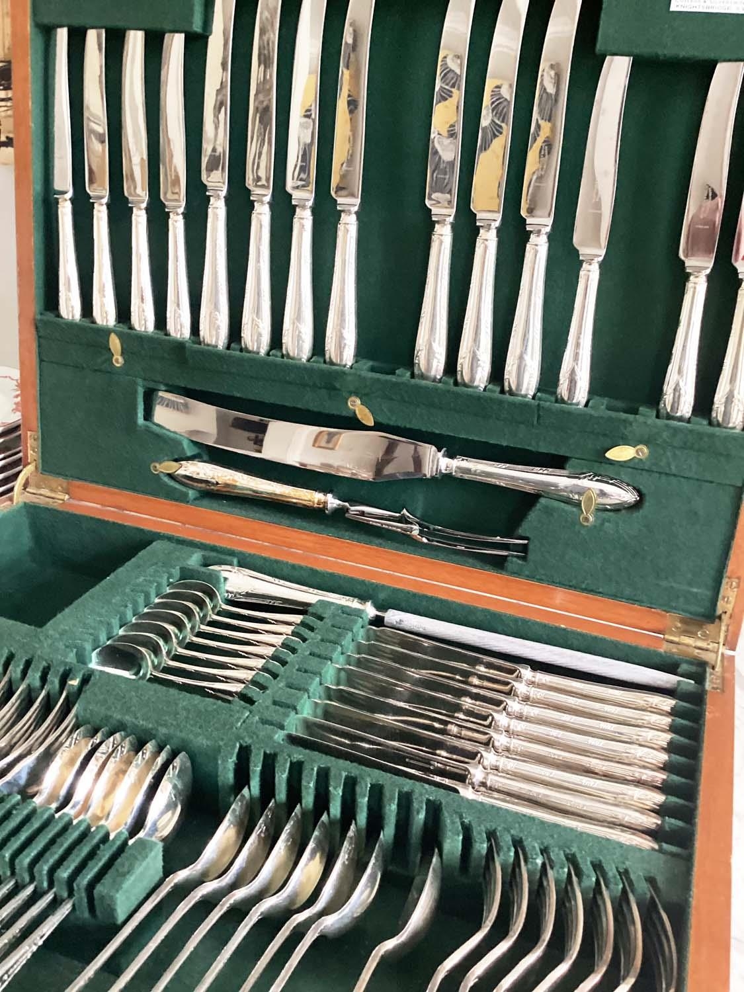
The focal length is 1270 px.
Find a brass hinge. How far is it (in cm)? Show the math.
Pixel: (39, 481)
Edge pixels: (29, 432), (47, 505)
Span in the image = √((47 - 29)² + (505 - 432)²) = 75 px
Physical span ≈ 5.4 cm
Depth = focal length · physical span / span in the image = 1270 · 5.4 / 75 = 91.4 cm
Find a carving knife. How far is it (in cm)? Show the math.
Pixel: (370, 454)
Edge pixels: (156, 414), (636, 498)
Span in the image = √((636 - 156)² + (498 - 414)²) = 487 px
Physical span ≈ 31.9 cm
Depth = focal length · physical span / span in the image = 1270 · 31.9 / 487 = 83.2 cm
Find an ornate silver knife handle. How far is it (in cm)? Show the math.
Pixel: (545, 482)
Edge pixels: (440, 464), (640, 498)
Span in the image = √((640 - 440)² + (498 - 464)²) = 203 px
Physical span ≈ 12.6 cm
Depth = focal length · physical span / span in the image = 1270 · 12.6 / 203 = 78.8 cm
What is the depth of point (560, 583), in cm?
80.3
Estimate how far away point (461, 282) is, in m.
0.800
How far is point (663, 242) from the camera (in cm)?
75.4
